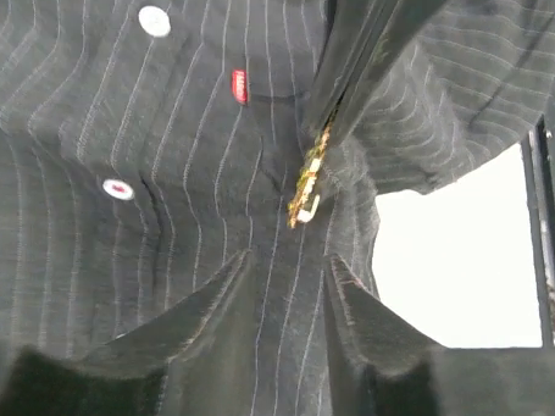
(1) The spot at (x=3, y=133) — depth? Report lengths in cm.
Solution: 22.7 cm
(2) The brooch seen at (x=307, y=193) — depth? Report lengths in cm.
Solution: 15.1 cm
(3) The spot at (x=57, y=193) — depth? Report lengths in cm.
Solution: 23.4 cm
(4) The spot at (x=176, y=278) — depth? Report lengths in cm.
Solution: 24.0 cm
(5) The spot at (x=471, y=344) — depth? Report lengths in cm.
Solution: 31.9 cm
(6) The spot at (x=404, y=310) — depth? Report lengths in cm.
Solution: 30.4 cm
